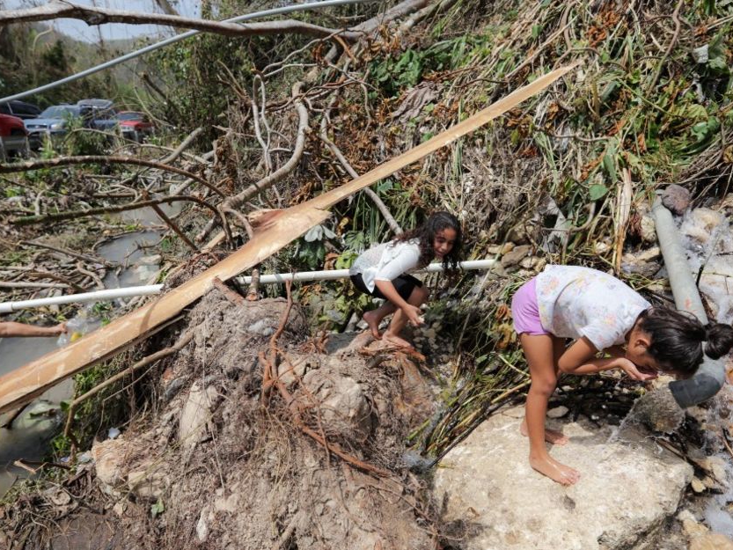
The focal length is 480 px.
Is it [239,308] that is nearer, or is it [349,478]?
[349,478]

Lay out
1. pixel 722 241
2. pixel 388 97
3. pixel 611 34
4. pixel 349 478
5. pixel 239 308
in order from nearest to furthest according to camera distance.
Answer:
pixel 349 478 → pixel 239 308 → pixel 722 241 → pixel 611 34 → pixel 388 97

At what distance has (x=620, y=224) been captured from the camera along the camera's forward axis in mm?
3127

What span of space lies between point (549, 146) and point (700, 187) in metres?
0.98

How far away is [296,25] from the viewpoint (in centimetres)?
476

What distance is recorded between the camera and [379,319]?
3227 mm

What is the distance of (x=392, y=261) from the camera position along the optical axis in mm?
2810

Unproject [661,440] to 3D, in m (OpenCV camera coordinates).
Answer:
(1.40, 0.79, 2.40)

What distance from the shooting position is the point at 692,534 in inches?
84.1

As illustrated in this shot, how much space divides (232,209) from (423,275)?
1.52 m

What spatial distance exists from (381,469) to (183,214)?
4.44 m

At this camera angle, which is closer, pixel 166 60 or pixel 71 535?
pixel 71 535

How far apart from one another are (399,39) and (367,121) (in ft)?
4.19

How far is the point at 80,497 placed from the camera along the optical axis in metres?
2.49

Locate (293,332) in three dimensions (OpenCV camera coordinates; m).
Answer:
(-0.40, 0.31, 2.59)

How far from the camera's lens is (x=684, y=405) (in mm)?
2266

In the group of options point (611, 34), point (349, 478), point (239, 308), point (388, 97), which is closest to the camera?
point (349, 478)

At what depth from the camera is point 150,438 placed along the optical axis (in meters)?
2.56

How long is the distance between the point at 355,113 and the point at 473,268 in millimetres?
2266

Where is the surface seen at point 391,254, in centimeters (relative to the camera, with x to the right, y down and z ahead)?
(14, -12, 286)

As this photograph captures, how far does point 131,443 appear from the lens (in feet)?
8.45

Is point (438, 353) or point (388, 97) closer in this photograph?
point (438, 353)

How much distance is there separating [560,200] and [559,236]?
33cm
